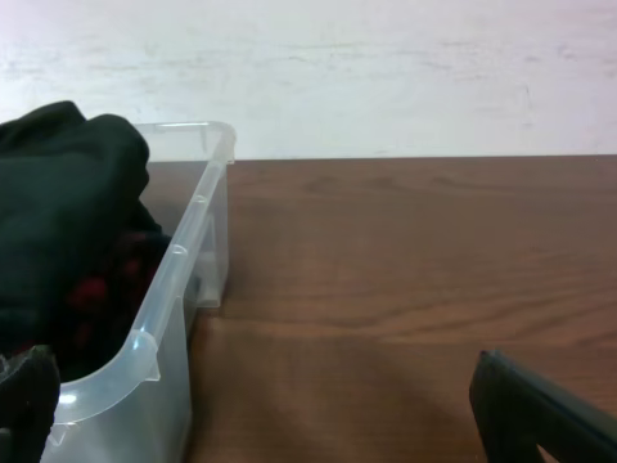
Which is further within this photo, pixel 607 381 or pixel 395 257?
pixel 395 257

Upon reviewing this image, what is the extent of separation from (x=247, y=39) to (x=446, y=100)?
0.271m

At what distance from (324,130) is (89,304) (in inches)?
16.86

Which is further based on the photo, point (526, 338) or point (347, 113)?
point (347, 113)

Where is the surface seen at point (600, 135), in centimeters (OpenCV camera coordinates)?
(38.1, -12.6, 58.6)

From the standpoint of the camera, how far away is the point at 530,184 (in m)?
0.545

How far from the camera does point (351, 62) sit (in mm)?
541

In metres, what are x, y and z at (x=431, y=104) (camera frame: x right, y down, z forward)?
(0.161, -0.168, 0.570)

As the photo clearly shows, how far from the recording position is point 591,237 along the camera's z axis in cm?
44.6

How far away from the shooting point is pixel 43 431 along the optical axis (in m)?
0.083

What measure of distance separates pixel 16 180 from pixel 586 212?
53.6 centimetres

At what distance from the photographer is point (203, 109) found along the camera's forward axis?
566mm

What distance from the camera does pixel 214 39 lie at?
514 millimetres

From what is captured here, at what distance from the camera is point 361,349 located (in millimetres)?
322

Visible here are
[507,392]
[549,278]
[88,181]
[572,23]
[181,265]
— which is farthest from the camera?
[572,23]

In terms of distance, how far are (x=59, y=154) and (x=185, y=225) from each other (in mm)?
105

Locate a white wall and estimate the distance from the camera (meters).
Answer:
(373, 64), 0.543 meters

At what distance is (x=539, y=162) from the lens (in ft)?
1.965
